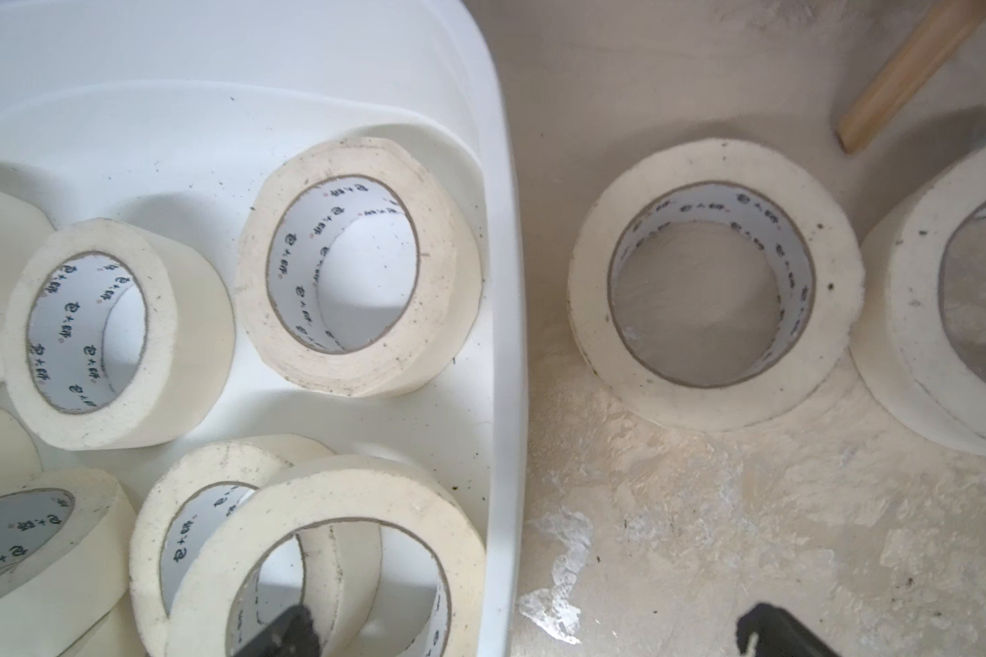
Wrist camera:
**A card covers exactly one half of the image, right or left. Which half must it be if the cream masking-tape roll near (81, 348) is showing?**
Right.

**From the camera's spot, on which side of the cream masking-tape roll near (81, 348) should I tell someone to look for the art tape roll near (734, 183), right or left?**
Right.

